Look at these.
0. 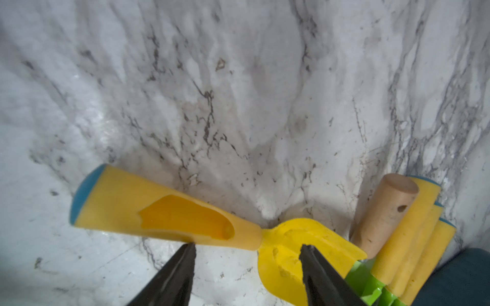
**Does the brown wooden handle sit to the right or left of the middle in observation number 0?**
right

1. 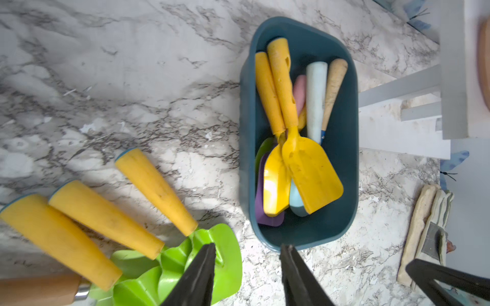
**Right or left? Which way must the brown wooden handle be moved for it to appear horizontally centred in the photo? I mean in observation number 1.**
right

